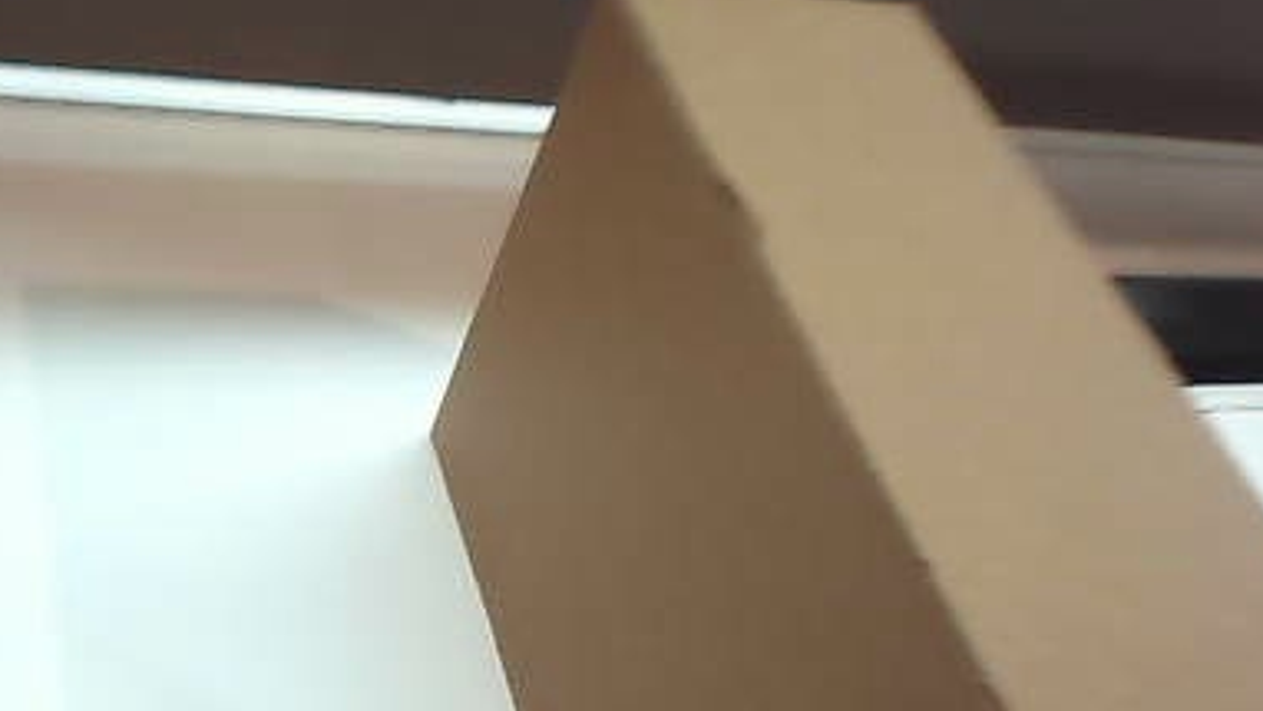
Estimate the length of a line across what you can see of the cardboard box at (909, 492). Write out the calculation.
True span ~ 18.3 cm
Edge pixels: (503, 657), (1174, 386)
Span in the image = sqrt((1174 - 503)**2 + (657 - 386)**2) = 724 px
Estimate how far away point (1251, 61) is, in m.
0.71
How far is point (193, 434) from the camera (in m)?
0.46
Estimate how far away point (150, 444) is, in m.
0.45
